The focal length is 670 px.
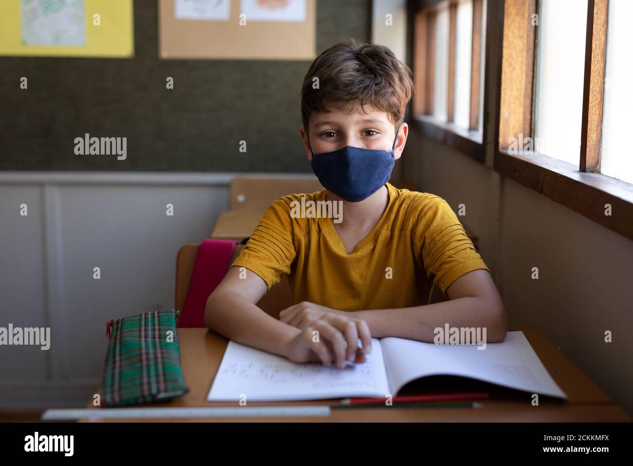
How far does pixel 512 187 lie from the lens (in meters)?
1.59

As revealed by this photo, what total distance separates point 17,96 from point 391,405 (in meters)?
2.59

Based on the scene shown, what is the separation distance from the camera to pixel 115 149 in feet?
9.58

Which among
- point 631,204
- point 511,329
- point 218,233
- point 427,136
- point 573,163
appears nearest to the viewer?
point 631,204

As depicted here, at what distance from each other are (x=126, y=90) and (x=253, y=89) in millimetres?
545

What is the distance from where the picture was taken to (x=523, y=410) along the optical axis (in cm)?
83

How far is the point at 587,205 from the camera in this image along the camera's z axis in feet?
3.62

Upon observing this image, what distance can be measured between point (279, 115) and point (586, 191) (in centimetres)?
197

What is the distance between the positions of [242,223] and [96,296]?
1073 mm

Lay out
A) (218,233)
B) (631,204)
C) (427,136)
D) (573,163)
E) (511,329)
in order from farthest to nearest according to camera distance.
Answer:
(427,136) → (218,233) → (573,163) → (511,329) → (631,204)

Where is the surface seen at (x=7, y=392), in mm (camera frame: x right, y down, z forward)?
(-1404, 725, 3029)

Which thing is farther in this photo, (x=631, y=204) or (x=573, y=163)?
(x=573, y=163)

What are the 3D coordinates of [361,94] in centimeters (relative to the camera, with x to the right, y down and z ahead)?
(9, -27, 129)

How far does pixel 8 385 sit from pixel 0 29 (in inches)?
61.6

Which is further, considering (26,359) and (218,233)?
(26,359)

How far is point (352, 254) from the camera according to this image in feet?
4.40

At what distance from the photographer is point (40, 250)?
2961 millimetres

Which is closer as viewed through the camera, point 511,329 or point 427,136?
point 511,329

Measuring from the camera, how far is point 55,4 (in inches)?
110

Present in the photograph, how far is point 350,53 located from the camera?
1.37 metres

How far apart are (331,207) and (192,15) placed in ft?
5.80

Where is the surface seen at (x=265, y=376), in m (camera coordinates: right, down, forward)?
(-0.07, 0.20, 0.92)

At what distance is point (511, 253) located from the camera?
5.27 feet
